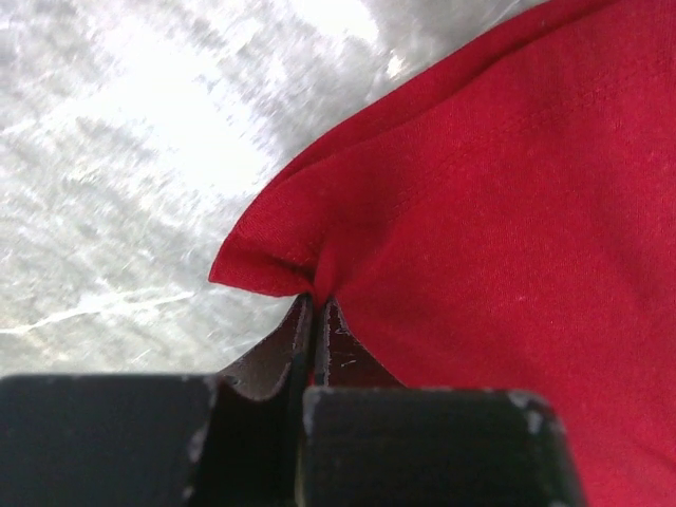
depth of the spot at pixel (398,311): 0.154 metres
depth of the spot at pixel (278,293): 0.152 metres
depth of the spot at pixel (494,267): 0.145 metres
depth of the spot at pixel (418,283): 0.149 metres
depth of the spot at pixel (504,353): 0.160 metres
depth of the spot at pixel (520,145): 0.129 metres
